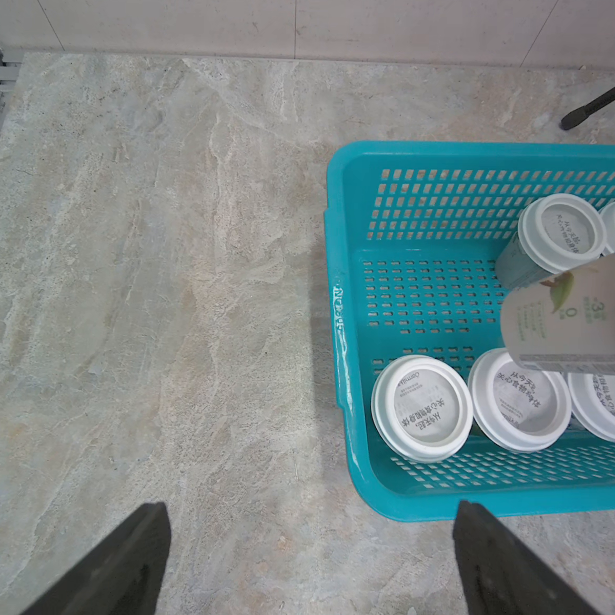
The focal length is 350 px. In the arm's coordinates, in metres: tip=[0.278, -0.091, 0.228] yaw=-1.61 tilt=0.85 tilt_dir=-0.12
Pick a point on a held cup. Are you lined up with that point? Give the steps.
Held cup: at (572, 323)
Spot straight below the gripper: (292, 480)
Offset right in the picture: about 0.139 m
Offset up in the picture: about 0.076 m
Picture right, in the arm's axes = (cos(yaw), sin(yaw)) = (cos(-1.61), sin(-1.61)) = (-0.039, -0.999)
Picture up, in the arm's axes = (-sin(yaw), cos(yaw)) = (0.999, -0.039)
Move = offset right * picture right + offset up * picture up = 0.139 * (-0.039, -0.999) + 0.076 * (0.999, -0.039) = (0.071, -0.142) m
Goal = tip + move = (0.278, -0.091) + (0.071, -0.142) = (0.349, -0.233) m
Distance to move = sqrt(0.071^2 + (-0.142)^2) = 0.159 m
Lined up (within 0.02 m)? 0.159 >= 0.02, so no
